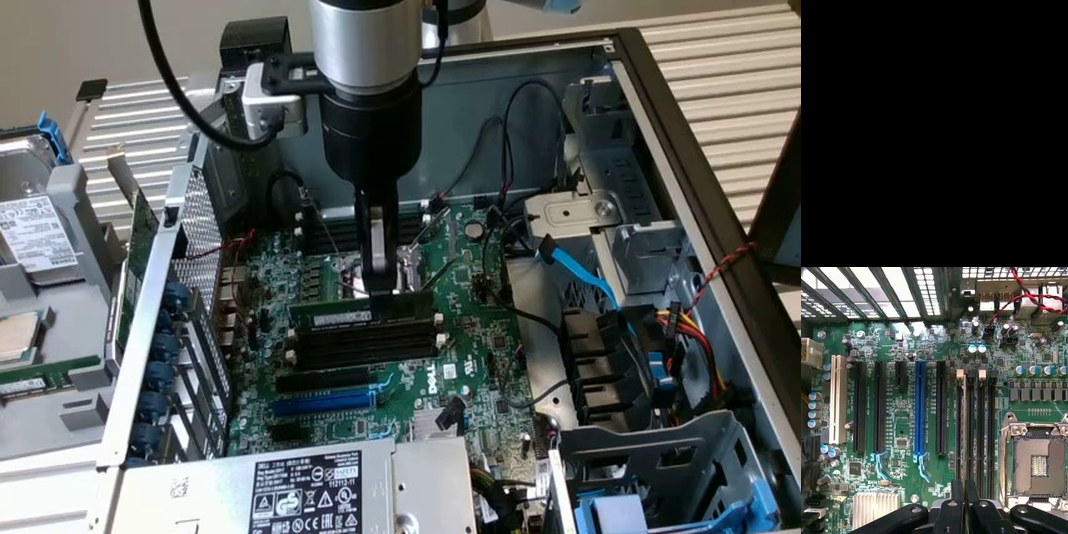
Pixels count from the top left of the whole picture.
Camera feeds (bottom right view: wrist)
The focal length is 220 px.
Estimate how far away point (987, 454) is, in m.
0.214
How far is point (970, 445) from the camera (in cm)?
21.4
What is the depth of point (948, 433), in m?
0.218
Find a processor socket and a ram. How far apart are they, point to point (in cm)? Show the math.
Processor socket: pixel (1039, 461), depth ≈ 21.1 cm
Ram: pixel (966, 429), depth ≈ 21.5 cm
Offset in the image plane ≈ 7.7 cm
Depth offset = 21.5 - 21.1 = 0.4 cm
Straight-line distance = √(offset in the image plane² + depth offset²) = √(7.7² + 0.4²) = 7.7 cm
